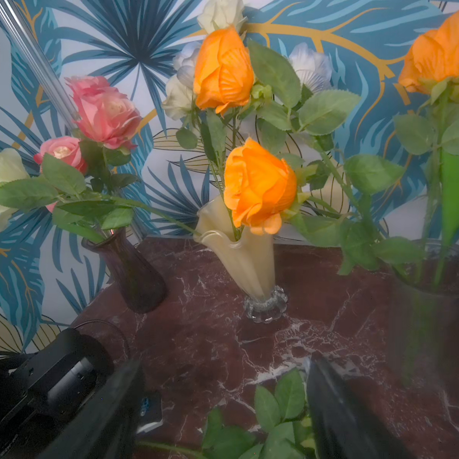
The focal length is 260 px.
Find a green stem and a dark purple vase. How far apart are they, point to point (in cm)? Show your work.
Green stem: pixel (149, 443), depth ≈ 41.2 cm
Dark purple vase: pixel (139, 281), depth ≈ 60.7 cm
Offset in the image plane ≈ 21.9 cm
Depth offset = 60.7 − 41.2 = 19.5 cm
Straight-line distance = √(offset in the image plane² + depth offset²) = √(21.9² + 19.5²) = 29.3 cm
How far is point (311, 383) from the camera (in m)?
0.09
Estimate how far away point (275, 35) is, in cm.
44.4
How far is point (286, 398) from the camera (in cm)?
36.0
